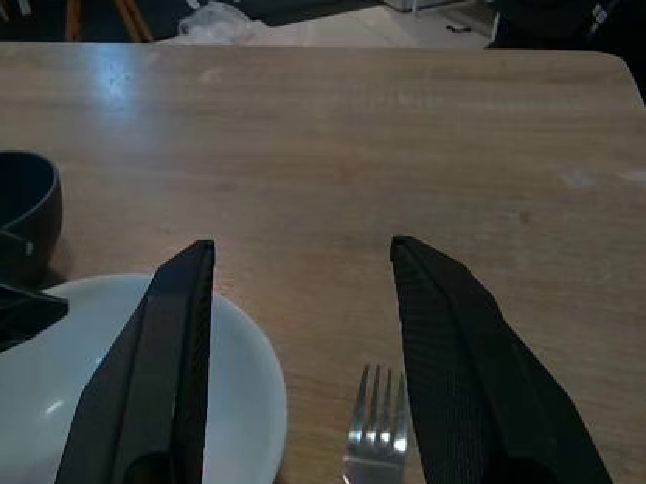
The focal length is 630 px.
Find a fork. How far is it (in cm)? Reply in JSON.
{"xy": [375, 459], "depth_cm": 24.2}
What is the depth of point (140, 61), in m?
0.62
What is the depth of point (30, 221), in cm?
29.7
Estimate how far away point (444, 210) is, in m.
0.37
